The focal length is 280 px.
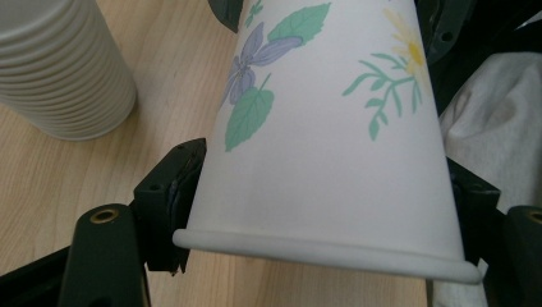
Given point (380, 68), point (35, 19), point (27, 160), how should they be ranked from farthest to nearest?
point (27, 160)
point (35, 19)
point (380, 68)

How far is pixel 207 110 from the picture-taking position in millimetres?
213

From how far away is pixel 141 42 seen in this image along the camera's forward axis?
0.224 m

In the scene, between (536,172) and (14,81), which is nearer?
(14,81)

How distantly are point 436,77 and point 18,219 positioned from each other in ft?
1.138

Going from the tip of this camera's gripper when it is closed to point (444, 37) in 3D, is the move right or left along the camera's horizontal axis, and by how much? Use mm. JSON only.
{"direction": "right", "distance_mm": 50}

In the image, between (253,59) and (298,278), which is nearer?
(253,59)

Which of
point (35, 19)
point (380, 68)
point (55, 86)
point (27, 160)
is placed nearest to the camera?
point (380, 68)

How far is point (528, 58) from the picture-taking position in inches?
9.68

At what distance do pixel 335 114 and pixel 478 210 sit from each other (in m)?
0.042

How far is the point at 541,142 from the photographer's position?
0.199 metres

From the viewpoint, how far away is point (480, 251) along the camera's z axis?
6.7 cm

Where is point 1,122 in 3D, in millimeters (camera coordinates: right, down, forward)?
(-182, -21, 186)

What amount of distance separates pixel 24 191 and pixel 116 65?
9.9cm

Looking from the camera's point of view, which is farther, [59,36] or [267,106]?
[59,36]

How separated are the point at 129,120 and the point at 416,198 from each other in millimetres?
199

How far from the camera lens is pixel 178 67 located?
0.730 feet

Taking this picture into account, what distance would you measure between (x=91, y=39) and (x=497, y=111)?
0.285 m

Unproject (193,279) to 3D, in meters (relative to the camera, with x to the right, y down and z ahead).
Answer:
(-0.048, 0.078, 0.172)

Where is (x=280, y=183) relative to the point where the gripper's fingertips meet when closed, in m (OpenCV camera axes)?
(-0.008, -0.001, -0.058)

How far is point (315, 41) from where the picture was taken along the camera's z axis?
64 millimetres

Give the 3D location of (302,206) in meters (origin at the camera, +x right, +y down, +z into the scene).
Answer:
(0.006, 0.010, 0.053)

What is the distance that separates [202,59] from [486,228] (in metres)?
0.218

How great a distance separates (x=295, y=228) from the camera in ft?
0.172

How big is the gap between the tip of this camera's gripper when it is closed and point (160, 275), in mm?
117

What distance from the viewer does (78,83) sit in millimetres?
147

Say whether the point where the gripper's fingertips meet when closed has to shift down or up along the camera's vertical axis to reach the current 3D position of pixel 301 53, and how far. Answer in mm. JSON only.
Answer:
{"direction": "up", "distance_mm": 31}
